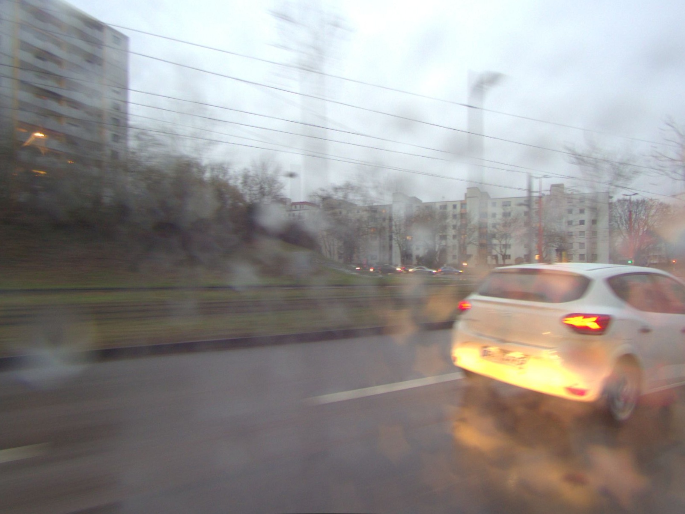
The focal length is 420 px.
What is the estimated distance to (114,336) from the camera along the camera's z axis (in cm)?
681

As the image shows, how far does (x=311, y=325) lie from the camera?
27.3 ft

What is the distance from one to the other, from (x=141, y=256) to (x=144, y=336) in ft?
90.0

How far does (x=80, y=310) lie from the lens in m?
10.4

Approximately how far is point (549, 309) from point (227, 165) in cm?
1868

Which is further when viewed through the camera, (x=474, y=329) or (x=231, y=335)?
(x=231, y=335)

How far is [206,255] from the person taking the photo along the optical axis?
3500 centimetres

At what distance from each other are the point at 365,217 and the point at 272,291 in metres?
41.2

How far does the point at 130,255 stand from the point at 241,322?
24.5 m

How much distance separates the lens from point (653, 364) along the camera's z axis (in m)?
4.29

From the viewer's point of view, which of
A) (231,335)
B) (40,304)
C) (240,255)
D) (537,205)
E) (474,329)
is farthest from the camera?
(537,205)

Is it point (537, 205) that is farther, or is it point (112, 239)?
point (537, 205)

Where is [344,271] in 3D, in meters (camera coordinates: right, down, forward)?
(0.20, 1.45, 43.15)

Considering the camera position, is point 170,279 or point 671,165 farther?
point 170,279

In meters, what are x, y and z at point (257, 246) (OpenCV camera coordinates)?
(-8.32, -0.94, 41.12)

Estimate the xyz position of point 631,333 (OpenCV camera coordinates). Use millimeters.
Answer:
(2722, 695, 4049)

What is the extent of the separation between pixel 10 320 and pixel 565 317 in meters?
10.2

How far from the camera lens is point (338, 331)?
27.3 feet

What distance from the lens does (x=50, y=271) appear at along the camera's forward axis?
86.5ft

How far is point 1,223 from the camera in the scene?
29.7 m

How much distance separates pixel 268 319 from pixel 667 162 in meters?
19.9

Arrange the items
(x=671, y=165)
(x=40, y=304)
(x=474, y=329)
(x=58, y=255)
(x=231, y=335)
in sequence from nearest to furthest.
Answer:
(x=474, y=329) < (x=231, y=335) < (x=40, y=304) < (x=671, y=165) < (x=58, y=255)

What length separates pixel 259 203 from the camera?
146 feet
